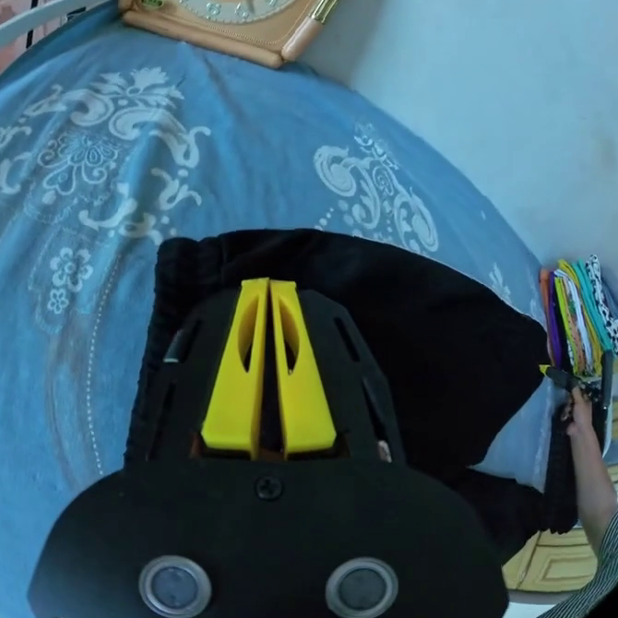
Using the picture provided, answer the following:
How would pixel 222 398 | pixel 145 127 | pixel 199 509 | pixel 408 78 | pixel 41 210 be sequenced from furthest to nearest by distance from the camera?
pixel 408 78 → pixel 145 127 → pixel 41 210 → pixel 222 398 → pixel 199 509

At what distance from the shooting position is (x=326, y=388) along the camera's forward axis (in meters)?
0.077

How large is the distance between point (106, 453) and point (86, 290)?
11.1cm

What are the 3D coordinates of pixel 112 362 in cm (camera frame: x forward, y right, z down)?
(13.5, -12.5, 3.7)

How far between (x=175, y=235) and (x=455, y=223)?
1.530 ft

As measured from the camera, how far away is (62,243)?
0.424 feet

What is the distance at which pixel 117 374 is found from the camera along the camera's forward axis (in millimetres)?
134

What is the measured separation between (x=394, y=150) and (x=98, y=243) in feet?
1.536

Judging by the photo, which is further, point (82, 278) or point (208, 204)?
point (208, 204)

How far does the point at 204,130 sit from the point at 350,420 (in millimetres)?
292

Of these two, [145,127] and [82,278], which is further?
[145,127]

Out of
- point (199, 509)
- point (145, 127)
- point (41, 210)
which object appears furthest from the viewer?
point (145, 127)

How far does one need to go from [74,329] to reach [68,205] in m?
0.103

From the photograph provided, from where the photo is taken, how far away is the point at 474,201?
54.2 cm

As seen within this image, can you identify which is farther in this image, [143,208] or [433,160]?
[433,160]

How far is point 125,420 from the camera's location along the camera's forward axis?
5.10 inches

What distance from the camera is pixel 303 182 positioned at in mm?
269

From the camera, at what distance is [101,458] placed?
0.114 m

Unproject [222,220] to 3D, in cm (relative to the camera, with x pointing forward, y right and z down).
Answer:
(20.4, -7.2, -7.5)

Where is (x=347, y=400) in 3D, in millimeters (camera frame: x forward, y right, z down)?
(74, 12, 27)

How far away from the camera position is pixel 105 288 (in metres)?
0.142

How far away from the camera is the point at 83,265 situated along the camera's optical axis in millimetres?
136

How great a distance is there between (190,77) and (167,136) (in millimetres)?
138
